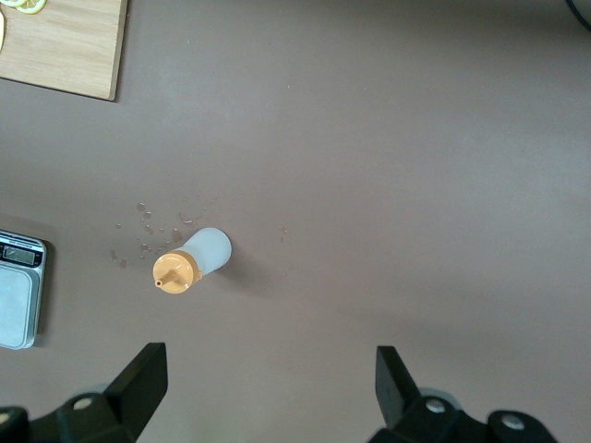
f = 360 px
Query: Compute the depth of the point at (175, 177) in camera coordinates. No need to be exact.
Result: I'd estimate 0.59 m.
Query: What distance is the point at (65, 224) from the camera at? No need to be exact.
Result: Roughly 0.62 m from the viewpoint.
Query: distance camera the point at (356, 424)
No need to be exact.
Result: It's 0.63 m away.
Query: Measure the straight-line distance from the point at (65, 224) to the point at (356, 424). No need to be exact.
Result: Just about 0.62 m.
Query: Depth reading at the point at (393, 142)? No need to be exact.
Result: Roughly 0.56 m.
Query: How much distance separates the camera from the point at (465, 388)? No need to be exact.
Result: Around 0.61 m.
Query: Is the point at (367, 84) less than 0.2 m from the camera? (yes/no)
Result: No.
